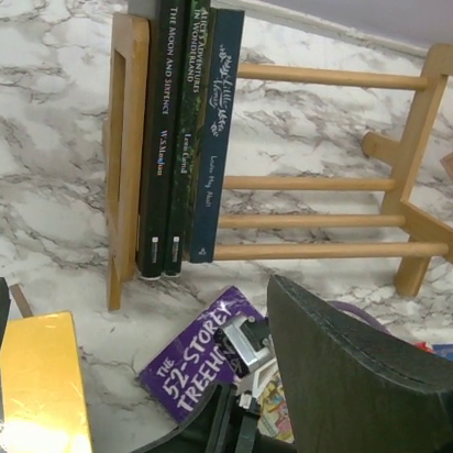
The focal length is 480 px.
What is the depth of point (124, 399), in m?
0.459
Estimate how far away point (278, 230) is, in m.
0.556
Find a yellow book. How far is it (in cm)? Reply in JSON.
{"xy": [33, 444], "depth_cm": 31.7}
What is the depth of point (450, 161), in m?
0.635
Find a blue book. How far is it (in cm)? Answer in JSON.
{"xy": [211, 140], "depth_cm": 35.7}
